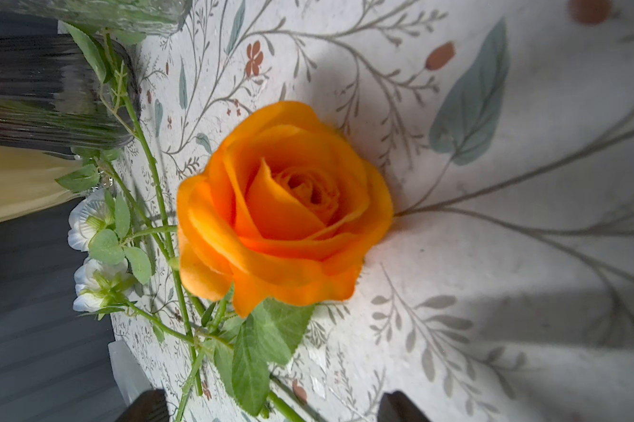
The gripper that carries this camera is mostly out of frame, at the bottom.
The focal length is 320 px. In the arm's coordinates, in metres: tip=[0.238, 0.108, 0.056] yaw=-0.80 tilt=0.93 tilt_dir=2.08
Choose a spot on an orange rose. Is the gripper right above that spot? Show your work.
Orange rose: at (282, 207)
Where the gripper would land: (383, 341)
Error right in the image ≈ -0.011 m
Error up in the image ≈ 0.053 m
Image right, in the arm's axes = (cos(yaw), sin(yaw)) = (cos(-0.80), sin(-0.80)) = (0.697, -0.717)
Image up, in the arm's axes = (-sin(yaw), cos(yaw)) = (0.717, 0.697)
Move = error right × image right + error up × image up = -0.011 × (0.697, -0.717) + 0.053 × (0.717, 0.697) = (0.030, 0.045) m
Target = tip + move = (0.238, 0.108) + (0.030, 0.045) = (0.268, 0.153) m
Length of the move = √(0.030² + 0.045²) = 0.054 m
Lined up (within 0.02 m)? 0.054 ≥ 0.02, so no
